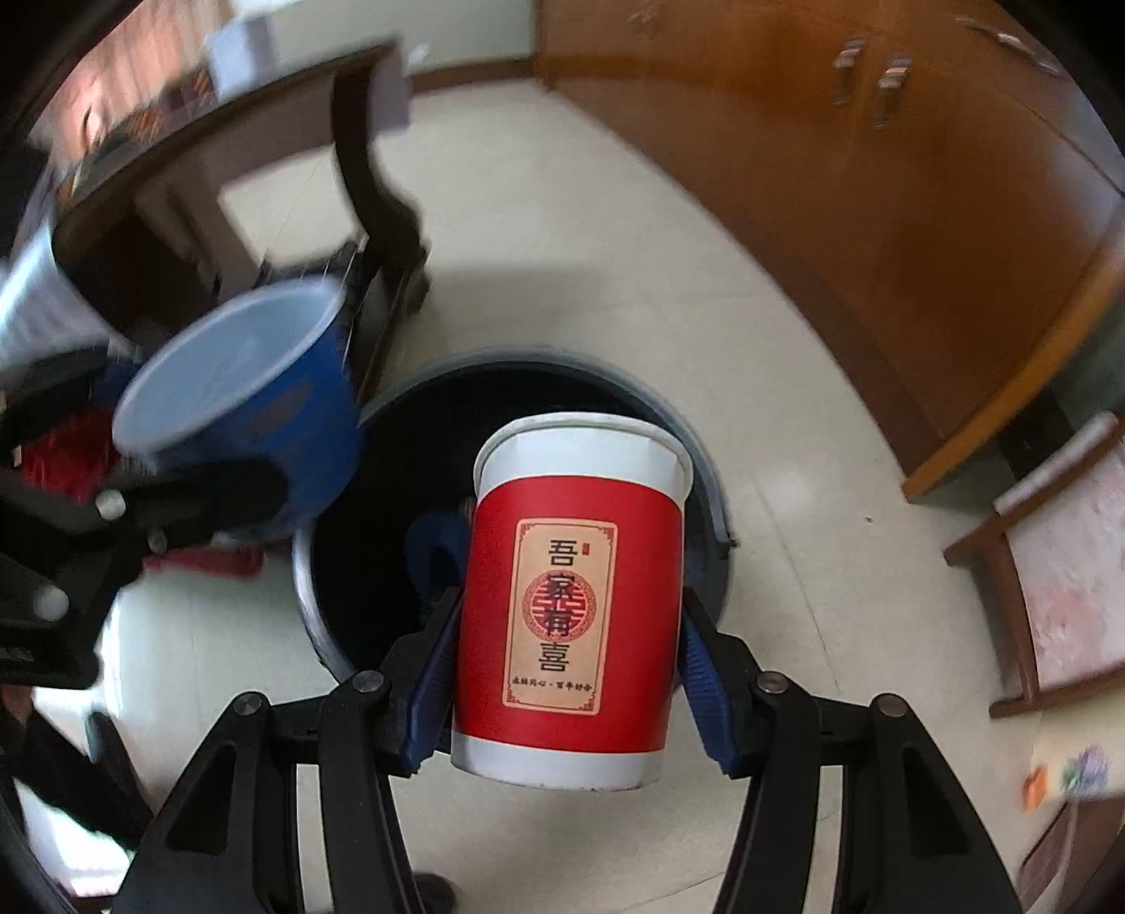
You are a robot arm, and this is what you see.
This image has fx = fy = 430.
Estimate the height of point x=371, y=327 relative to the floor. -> 3.6 inches
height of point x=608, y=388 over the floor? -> 9.3 inches
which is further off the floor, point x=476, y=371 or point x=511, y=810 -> point x=476, y=371
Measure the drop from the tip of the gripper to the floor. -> 12.5 inches
